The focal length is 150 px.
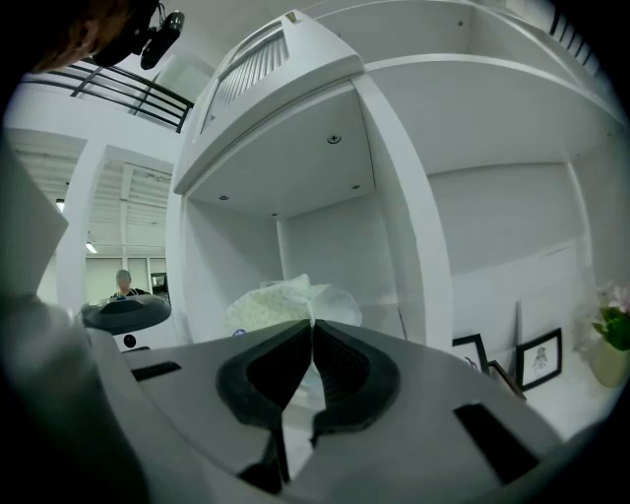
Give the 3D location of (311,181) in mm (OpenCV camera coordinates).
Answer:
(-7, -105, 219)

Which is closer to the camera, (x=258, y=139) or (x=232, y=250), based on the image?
(x=258, y=139)

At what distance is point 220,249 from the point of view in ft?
0.74

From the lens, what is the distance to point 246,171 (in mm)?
165

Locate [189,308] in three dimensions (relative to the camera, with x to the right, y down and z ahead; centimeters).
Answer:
(-18.0, 8.4, 16.6)

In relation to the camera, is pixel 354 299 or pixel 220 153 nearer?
pixel 220 153

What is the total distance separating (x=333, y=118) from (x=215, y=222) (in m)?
0.23

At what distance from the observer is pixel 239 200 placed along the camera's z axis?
230 millimetres

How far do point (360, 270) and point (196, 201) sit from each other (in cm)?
32.5

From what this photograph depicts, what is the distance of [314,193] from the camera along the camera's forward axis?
26.1cm

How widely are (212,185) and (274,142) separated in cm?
11.2

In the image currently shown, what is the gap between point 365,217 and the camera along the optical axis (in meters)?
0.30

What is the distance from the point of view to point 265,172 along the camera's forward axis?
17.7 centimetres

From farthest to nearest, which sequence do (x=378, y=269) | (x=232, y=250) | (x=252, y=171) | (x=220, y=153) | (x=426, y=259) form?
(x=378, y=269), (x=232, y=250), (x=252, y=171), (x=220, y=153), (x=426, y=259)

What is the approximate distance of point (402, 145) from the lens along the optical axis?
70mm

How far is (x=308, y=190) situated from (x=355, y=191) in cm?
9.3

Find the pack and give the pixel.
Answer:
[285,300]

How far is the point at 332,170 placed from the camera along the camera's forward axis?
196 mm
